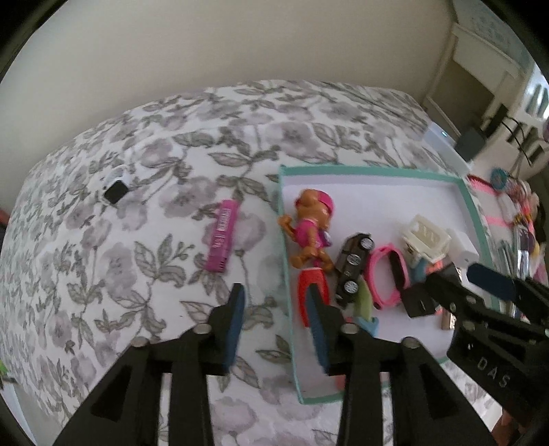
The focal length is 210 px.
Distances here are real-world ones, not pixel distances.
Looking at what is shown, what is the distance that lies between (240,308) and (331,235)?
5.72 inches

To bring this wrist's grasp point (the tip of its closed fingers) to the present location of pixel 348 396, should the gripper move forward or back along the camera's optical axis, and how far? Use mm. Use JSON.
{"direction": "back", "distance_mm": 84}

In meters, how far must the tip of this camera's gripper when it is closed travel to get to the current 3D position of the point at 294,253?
0.077

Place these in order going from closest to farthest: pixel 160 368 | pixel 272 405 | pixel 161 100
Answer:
pixel 160 368
pixel 272 405
pixel 161 100

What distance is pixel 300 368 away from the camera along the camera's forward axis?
0.169m

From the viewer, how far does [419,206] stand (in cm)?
23.5

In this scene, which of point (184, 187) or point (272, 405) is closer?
point (272, 405)

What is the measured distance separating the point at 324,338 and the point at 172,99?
0.486m

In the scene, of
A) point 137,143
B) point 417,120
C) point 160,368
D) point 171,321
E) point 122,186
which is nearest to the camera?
point 160,368

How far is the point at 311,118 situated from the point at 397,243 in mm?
231

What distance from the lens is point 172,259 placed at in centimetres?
21.4

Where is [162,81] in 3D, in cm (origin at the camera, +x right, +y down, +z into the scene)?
(-25.2, -34.9, 33.3)

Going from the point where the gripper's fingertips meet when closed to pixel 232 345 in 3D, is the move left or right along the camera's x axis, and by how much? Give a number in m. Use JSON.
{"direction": "left", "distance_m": 0.017}

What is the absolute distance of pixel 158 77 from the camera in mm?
322

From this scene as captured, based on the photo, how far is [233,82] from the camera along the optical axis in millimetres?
363

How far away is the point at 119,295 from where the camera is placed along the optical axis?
0.642ft

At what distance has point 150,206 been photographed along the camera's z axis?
0.241 metres

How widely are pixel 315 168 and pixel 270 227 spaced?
0.081 metres

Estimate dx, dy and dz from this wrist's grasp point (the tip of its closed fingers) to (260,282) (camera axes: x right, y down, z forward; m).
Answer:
(-0.012, 0.012, 0.074)

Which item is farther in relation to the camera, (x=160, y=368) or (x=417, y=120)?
(x=417, y=120)

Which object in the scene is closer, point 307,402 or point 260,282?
point 307,402

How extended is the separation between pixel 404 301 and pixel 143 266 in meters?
0.279

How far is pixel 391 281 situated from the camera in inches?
7.74

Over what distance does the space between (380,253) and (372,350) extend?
0.480ft

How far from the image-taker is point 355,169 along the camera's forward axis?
224 millimetres

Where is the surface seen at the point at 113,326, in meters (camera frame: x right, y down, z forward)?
(-0.192, 0.108, 0.180)

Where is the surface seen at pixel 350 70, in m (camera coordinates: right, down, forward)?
(0.180, -0.388, 0.359)
